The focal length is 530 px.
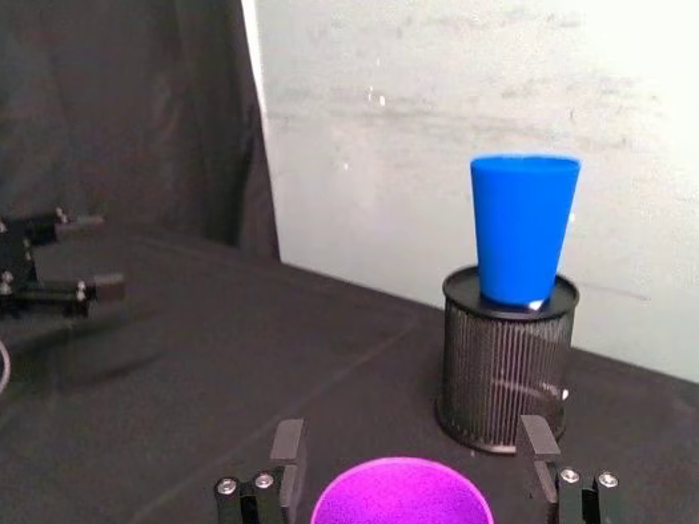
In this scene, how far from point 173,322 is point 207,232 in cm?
51.1

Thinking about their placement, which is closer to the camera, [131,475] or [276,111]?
[131,475]

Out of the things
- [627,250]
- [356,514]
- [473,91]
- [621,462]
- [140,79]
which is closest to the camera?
[356,514]

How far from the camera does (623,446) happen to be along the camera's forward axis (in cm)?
32.9

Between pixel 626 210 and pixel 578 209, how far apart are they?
60 millimetres

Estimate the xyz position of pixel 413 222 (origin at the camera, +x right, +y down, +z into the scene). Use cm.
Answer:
(10.8, -6.6, 88.1)

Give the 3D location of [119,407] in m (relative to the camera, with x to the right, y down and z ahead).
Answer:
(-0.170, 0.108, 0.393)

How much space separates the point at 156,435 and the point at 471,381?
0.21 m

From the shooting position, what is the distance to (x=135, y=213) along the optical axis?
0.90m

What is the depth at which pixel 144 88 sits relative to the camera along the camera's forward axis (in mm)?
868

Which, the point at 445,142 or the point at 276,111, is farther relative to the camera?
the point at 276,111

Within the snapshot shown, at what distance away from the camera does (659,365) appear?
0.67 meters

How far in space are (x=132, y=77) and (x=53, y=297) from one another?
611 mm

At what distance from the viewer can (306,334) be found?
0.49m

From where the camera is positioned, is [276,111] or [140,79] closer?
[140,79]

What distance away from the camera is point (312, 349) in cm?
46.6

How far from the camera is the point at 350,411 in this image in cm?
37.6

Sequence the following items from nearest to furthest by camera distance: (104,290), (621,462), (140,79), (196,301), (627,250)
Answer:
(621,462)
(104,290)
(196,301)
(627,250)
(140,79)

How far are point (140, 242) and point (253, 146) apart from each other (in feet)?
1.18

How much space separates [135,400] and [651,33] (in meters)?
0.64

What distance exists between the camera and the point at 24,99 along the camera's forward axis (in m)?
0.77

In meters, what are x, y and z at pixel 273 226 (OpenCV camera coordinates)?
(-0.161, -0.075, 1.130)

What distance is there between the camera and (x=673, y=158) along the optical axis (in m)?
0.59
